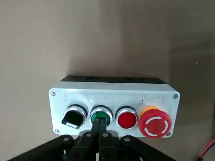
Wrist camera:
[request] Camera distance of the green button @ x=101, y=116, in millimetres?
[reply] 161 millimetres.
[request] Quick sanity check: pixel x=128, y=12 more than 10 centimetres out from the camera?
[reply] Yes.
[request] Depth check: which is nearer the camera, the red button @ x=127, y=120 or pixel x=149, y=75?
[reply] The red button @ x=127, y=120.
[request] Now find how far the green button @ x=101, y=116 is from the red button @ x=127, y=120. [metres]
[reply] 0.033 metres.
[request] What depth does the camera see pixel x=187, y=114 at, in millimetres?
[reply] 248 millimetres.
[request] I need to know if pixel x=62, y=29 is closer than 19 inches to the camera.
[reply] Yes.
